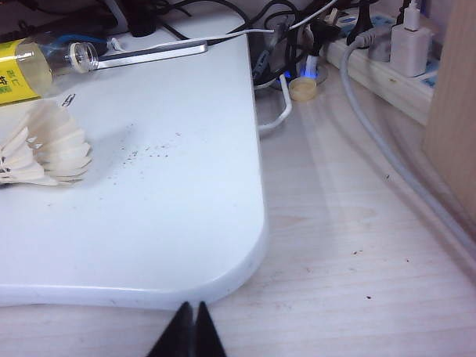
**Question:** I'm aiming for the yellow label: left or right from here?
**Answer:** From what I can see, left.

